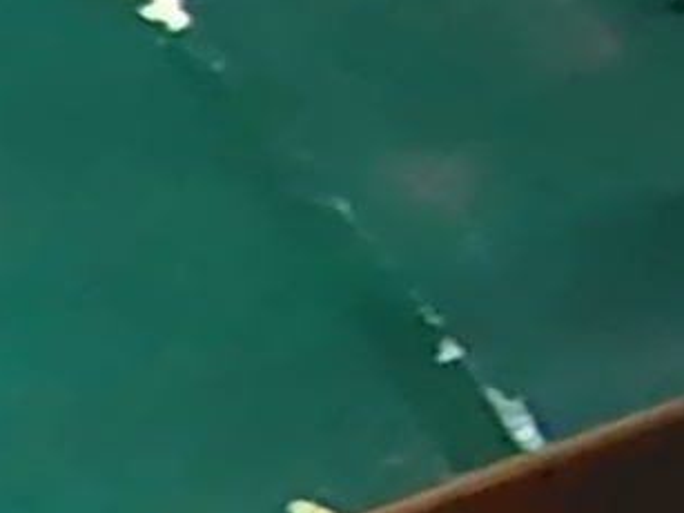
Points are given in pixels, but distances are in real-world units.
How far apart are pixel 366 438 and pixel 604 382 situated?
0.370 ft

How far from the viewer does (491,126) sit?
86.6 centimetres

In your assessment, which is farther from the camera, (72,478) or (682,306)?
(682,306)

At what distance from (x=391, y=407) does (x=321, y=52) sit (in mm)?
233

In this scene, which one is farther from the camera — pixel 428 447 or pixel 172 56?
pixel 172 56

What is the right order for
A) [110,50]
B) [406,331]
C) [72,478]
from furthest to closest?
[110,50], [406,331], [72,478]

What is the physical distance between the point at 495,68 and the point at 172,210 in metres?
0.200

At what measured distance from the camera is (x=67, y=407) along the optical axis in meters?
0.708

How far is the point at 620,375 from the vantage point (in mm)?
756

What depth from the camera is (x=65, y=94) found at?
0.822 m

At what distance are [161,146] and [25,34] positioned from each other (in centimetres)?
9.6

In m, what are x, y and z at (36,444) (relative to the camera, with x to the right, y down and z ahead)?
(-0.124, 0.076, 0.691)

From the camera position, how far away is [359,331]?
0.752 metres

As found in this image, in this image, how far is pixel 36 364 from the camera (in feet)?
2.352

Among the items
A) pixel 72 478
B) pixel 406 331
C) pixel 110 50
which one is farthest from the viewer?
pixel 110 50

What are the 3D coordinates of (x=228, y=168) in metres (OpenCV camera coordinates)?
(-0.054, -0.042, 0.820)

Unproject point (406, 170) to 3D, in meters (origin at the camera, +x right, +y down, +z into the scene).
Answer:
(0.031, -0.041, 0.829)

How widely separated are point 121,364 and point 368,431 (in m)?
0.109

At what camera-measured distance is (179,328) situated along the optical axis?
74.0 centimetres

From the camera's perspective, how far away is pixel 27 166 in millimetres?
788

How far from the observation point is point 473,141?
85.4cm

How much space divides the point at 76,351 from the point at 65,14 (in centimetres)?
22.1
